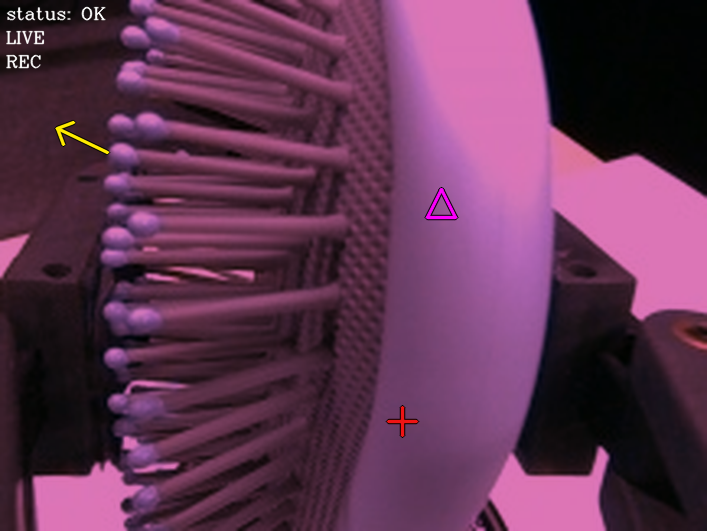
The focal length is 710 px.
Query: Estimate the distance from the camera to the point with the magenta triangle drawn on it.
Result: 6.5 centimetres
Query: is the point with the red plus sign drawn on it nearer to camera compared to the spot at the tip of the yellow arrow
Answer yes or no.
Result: yes
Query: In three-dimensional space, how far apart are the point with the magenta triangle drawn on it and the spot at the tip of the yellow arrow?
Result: 152.9 centimetres
